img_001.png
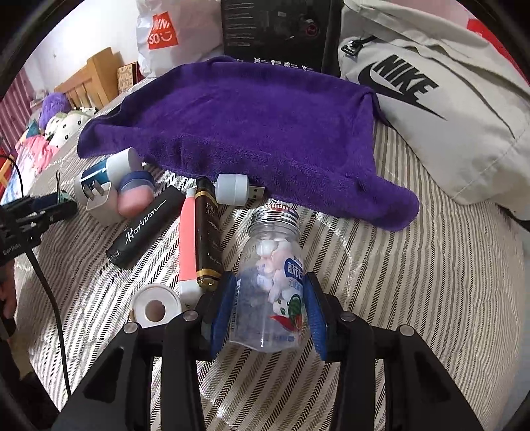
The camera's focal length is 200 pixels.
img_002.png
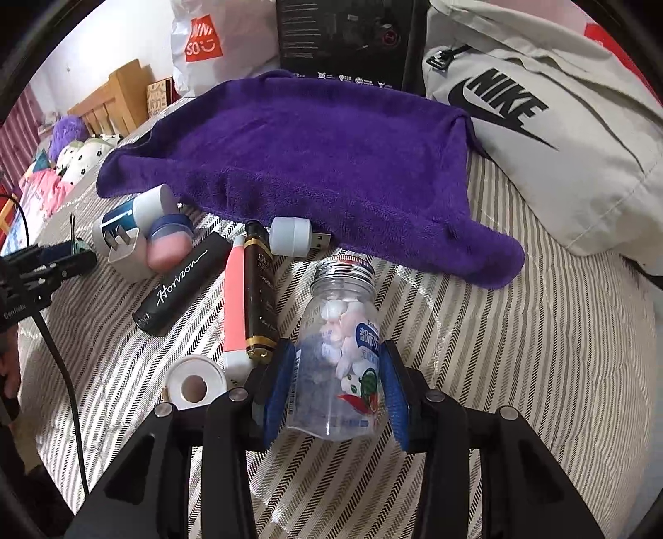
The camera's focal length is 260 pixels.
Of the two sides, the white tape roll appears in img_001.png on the left.
